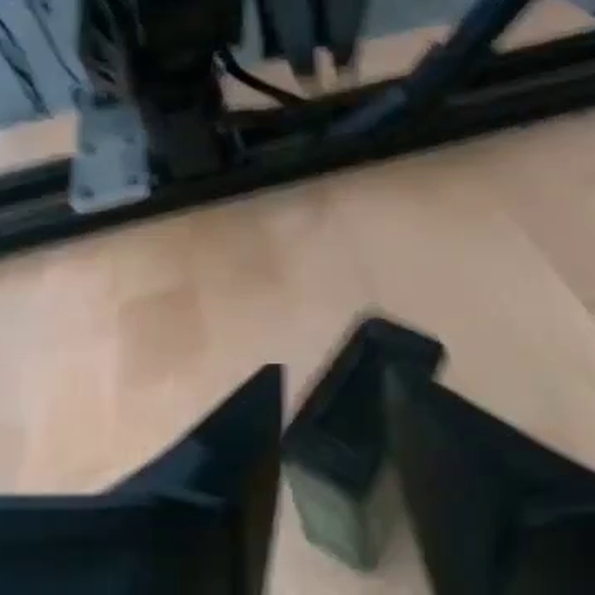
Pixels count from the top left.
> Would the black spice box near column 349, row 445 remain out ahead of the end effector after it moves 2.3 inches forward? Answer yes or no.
no
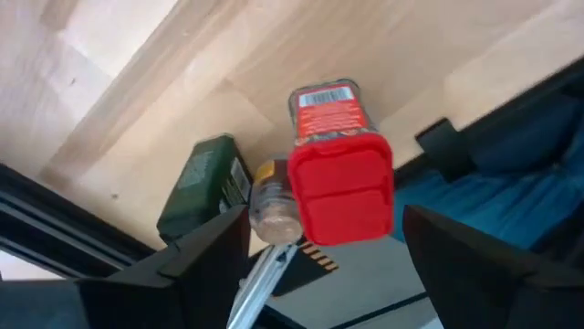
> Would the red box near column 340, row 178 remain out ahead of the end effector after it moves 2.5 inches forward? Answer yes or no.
no
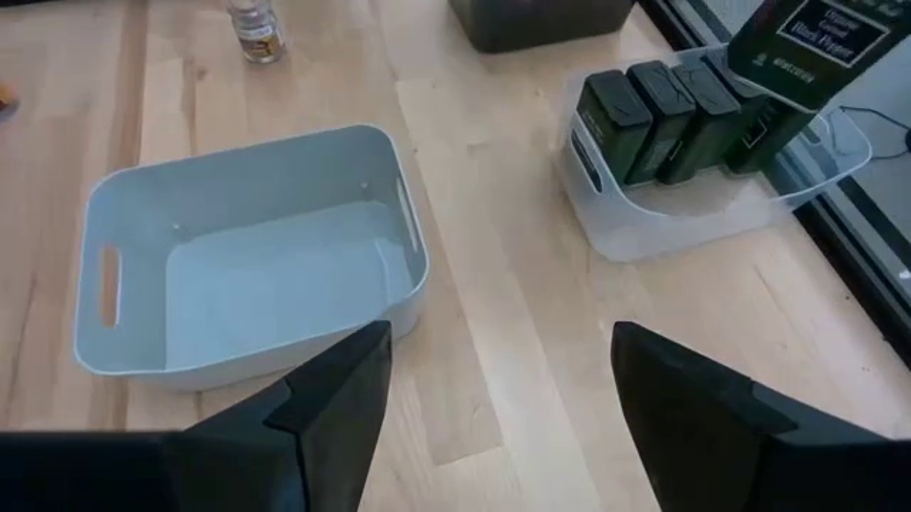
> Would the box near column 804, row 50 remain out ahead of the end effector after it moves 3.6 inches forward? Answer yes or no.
yes
